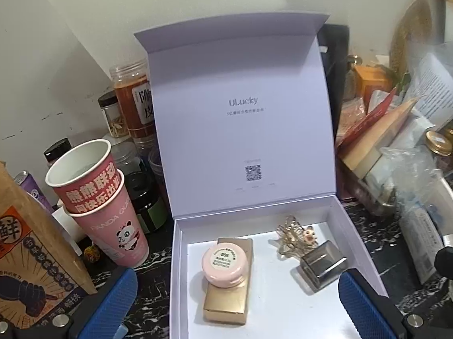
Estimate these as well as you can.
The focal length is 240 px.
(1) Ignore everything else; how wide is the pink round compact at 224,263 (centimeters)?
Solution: ~4.8 cm.
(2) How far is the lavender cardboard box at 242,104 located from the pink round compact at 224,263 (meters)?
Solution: ~0.188 m.
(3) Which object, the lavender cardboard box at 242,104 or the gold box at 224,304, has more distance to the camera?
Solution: The lavender cardboard box.
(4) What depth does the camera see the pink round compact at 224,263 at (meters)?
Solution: ~0.253 m.
